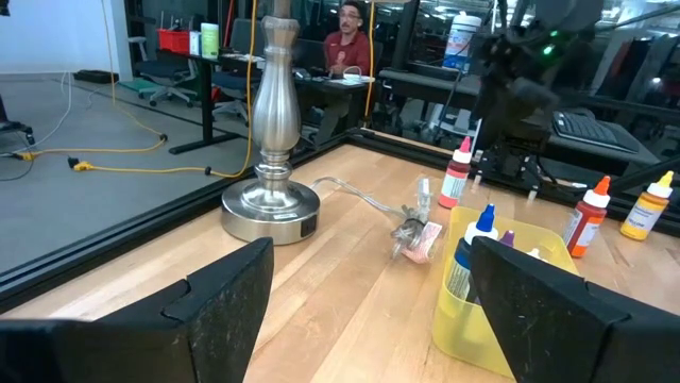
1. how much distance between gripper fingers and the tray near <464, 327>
My estimate: 7.8 in.
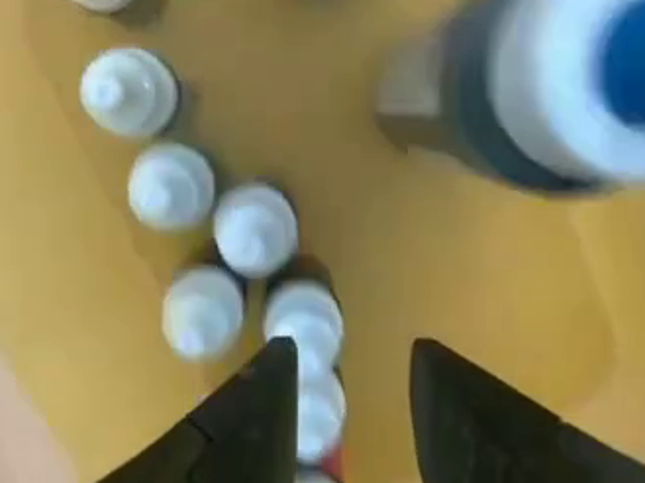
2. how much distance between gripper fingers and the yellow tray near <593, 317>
My estimate: 4.1 in.
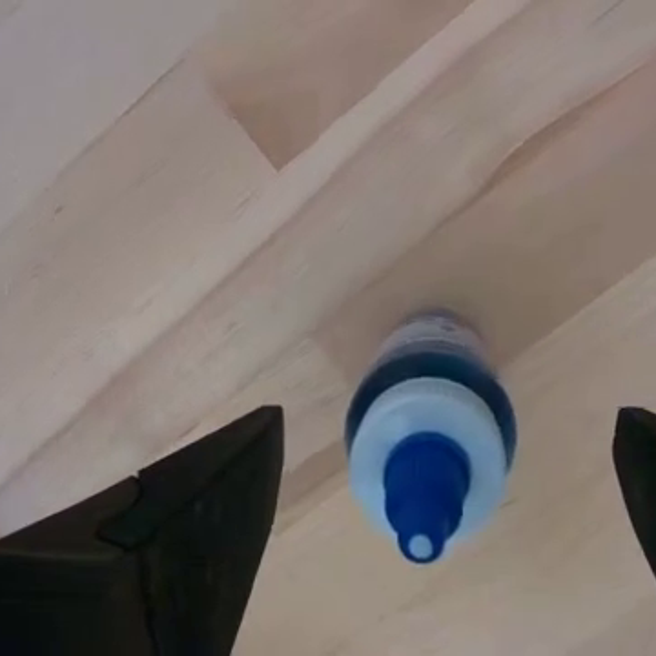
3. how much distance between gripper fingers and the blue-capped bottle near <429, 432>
My estimate: 0.6 in.
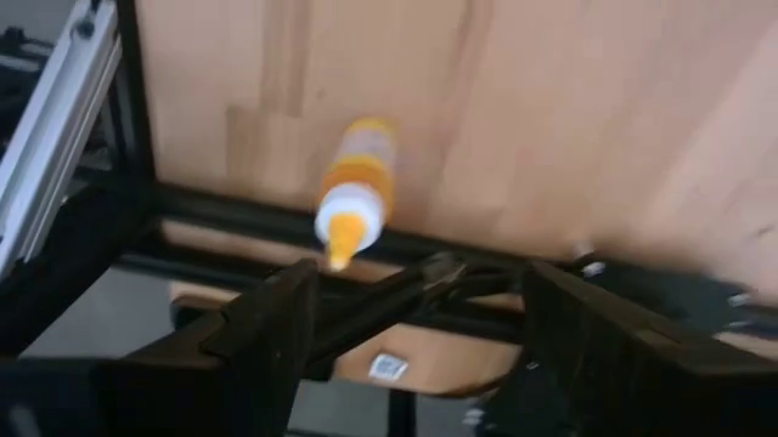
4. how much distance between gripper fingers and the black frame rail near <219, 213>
My estimate: 8.1 in.
